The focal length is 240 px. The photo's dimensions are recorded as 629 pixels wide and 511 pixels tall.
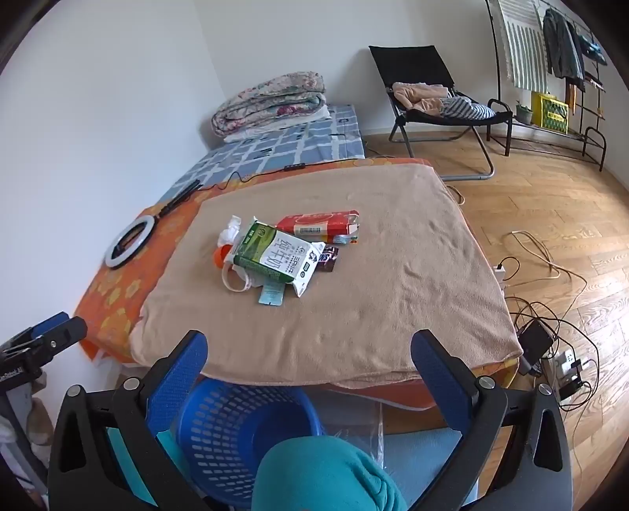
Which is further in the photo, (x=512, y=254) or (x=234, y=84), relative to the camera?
(x=234, y=84)

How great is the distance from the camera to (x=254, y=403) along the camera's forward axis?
460mm

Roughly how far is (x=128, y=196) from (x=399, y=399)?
1183mm

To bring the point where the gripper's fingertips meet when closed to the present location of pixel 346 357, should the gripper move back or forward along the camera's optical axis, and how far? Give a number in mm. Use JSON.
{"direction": "forward", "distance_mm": 157}

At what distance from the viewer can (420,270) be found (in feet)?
1.145

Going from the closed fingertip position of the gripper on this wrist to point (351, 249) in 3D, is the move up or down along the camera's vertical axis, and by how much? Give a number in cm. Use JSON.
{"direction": "up", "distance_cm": 5.6}

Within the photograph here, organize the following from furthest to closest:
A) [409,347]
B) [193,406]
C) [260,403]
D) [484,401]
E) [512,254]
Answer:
[512,254] → [260,403] → [193,406] → [409,347] → [484,401]

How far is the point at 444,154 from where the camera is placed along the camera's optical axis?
4.140ft

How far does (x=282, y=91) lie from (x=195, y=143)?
63.1 centimetres

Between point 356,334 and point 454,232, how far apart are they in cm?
26.6

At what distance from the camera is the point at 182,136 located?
3.820ft

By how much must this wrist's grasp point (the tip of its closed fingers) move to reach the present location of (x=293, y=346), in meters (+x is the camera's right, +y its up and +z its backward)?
(-0.022, -0.078, -0.183)

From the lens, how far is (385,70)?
3.820ft

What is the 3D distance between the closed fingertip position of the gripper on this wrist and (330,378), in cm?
17.9

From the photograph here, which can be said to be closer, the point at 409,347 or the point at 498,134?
the point at 409,347

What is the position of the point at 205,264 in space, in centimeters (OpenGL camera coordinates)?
(-21.9, -0.7, -47.6)

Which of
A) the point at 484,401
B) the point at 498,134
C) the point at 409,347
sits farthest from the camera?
the point at 498,134

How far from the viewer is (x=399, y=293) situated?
330mm

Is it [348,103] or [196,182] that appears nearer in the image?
[196,182]

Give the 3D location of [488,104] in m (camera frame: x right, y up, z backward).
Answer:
(1.283, 1.124, -1.098)

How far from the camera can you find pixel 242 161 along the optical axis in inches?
39.50

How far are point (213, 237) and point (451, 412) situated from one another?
562 mm

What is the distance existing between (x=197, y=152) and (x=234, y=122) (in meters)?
0.307

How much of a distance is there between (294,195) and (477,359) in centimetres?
51.4

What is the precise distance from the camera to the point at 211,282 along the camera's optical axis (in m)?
0.433

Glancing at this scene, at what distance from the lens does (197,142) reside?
4.276ft

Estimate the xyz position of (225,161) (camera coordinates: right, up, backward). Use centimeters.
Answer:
(-40.5, 47.9, -104.6)
